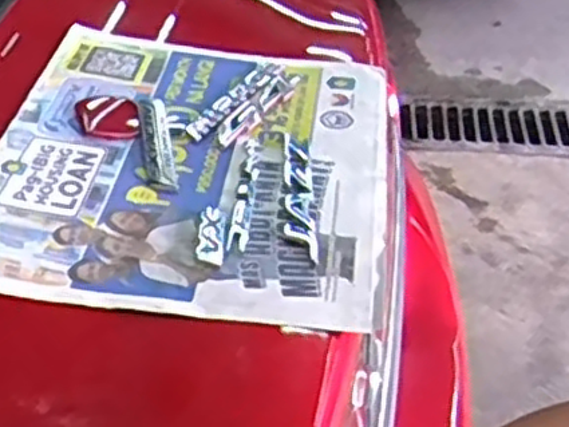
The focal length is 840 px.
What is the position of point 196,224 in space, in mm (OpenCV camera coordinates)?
(-60, 7, 570)

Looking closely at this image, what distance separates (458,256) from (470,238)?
8.9cm

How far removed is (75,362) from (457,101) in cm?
255.7

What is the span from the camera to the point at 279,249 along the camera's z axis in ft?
1.807

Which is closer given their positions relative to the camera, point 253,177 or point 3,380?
point 3,380

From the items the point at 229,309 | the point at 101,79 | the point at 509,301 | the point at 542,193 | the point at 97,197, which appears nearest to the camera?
the point at 229,309

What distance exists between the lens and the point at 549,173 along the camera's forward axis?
97.61 inches

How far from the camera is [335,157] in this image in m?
0.632

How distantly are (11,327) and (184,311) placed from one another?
0.328 feet

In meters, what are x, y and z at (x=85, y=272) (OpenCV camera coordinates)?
(-0.126, 0.037, 0.532)

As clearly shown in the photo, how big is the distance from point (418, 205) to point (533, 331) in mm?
817

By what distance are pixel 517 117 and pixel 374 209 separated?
2.348 meters

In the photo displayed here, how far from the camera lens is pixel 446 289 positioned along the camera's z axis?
113.8 centimetres

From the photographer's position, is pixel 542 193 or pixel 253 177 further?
pixel 542 193

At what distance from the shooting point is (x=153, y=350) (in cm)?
47.9

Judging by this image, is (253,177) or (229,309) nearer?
(229,309)

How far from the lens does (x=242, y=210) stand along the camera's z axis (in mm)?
583

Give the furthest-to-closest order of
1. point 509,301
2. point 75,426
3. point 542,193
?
point 542,193 > point 509,301 > point 75,426

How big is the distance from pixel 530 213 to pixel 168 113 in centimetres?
181.1

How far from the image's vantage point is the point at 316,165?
0.624 meters

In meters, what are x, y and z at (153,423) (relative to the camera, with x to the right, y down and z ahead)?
(-0.070, 0.111, 0.447)

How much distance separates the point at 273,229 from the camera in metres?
0.567

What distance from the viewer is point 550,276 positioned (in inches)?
82.08
